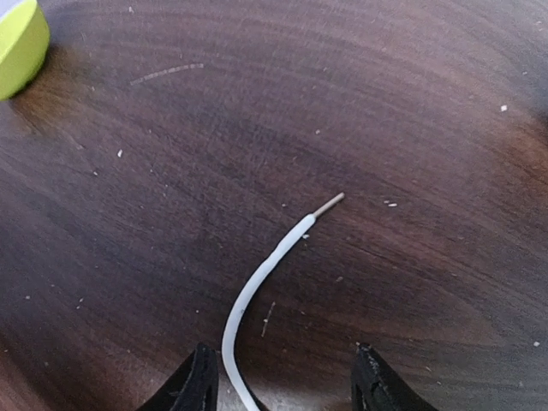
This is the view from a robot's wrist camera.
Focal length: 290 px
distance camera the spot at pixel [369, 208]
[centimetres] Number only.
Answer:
14.1
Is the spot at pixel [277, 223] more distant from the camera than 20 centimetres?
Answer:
nope
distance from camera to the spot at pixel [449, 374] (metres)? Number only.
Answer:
0.116
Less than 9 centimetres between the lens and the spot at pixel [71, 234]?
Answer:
nope
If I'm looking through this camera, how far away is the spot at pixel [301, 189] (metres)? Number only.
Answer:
0.146
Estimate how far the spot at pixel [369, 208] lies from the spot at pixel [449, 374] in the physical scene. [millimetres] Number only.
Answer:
101
